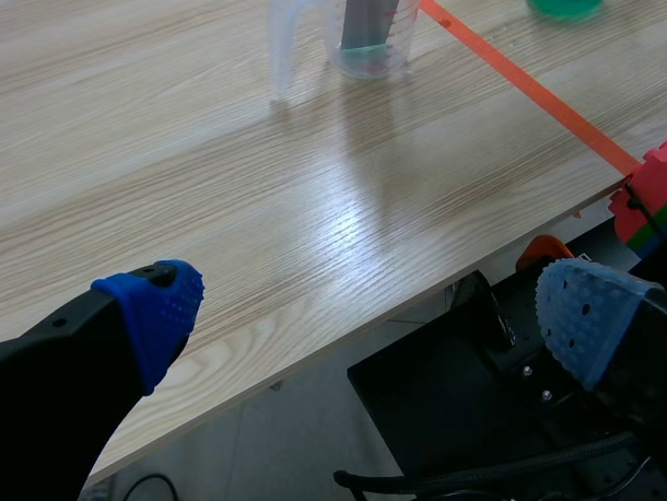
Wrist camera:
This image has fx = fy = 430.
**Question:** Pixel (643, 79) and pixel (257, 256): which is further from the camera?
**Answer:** pixel (643, 79)

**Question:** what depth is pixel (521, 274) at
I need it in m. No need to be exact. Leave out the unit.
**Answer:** 0.53

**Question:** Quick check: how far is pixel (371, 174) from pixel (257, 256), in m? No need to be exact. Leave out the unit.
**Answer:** 0.11

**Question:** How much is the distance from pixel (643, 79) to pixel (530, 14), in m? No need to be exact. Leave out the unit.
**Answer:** 0.13

